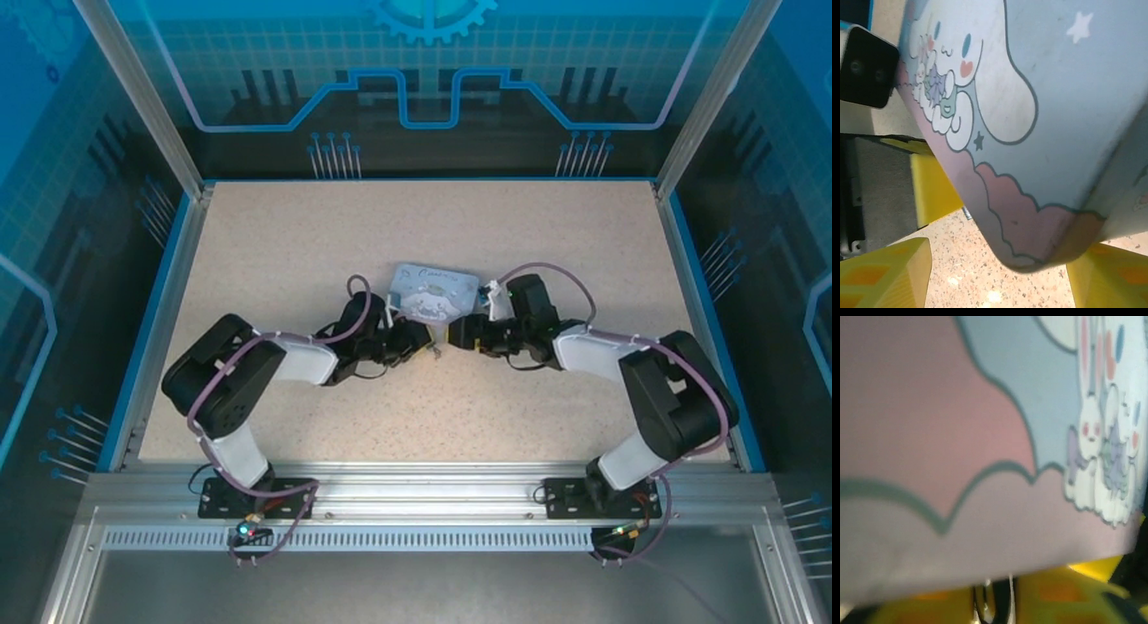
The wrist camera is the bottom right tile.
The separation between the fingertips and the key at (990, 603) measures 0.8 in.
